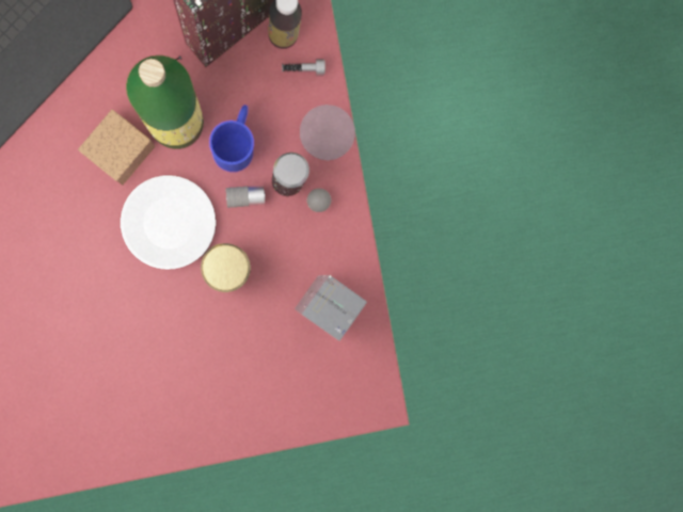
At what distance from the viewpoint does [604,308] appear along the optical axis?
195.2 centimetres

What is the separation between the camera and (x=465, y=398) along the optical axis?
6.244 feet

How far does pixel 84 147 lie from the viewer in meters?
1.161

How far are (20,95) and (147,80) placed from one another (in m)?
0.389

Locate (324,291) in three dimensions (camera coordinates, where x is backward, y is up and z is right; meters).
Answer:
(-1.060, -0.050, -0.023)

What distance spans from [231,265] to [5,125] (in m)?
0.439

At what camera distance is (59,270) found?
120.9 cm

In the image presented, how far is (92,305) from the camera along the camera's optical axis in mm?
1213

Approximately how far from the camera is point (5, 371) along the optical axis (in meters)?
1.194

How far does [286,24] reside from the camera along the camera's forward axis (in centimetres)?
114.8

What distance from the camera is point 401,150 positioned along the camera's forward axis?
1.904 meters

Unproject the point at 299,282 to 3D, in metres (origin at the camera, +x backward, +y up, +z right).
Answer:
(-1.253, -0.043, -0.070)

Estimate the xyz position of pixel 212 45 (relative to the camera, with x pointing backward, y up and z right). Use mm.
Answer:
(-1168, 327, -200)

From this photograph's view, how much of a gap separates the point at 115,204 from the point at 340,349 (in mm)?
440

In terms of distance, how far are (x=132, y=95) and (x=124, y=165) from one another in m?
0.203

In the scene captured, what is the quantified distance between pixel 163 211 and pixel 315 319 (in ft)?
1.133

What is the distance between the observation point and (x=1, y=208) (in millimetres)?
1201
